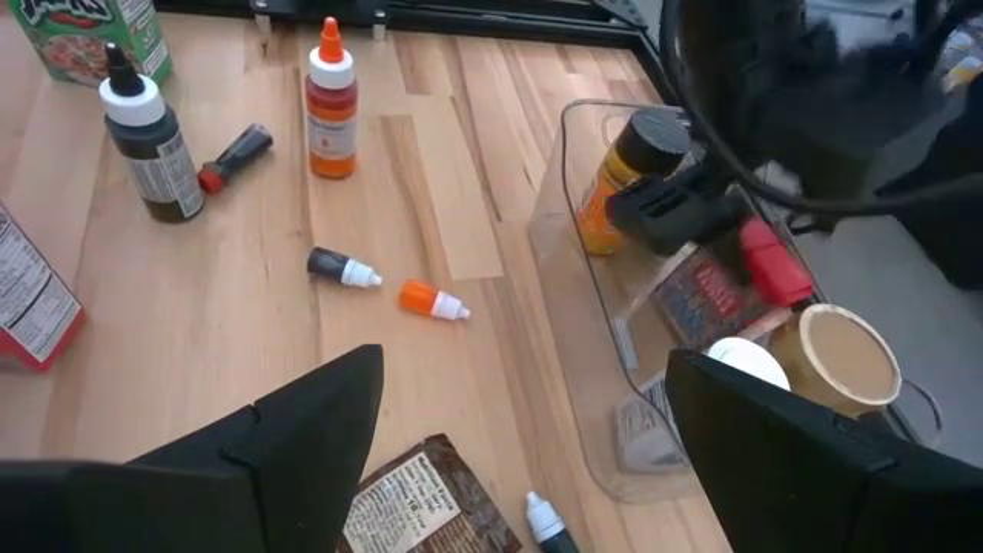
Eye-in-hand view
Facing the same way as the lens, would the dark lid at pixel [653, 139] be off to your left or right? Right.
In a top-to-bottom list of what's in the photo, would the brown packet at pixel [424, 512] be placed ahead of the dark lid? No.
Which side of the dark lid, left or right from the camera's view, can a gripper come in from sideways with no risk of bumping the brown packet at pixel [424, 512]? Right.
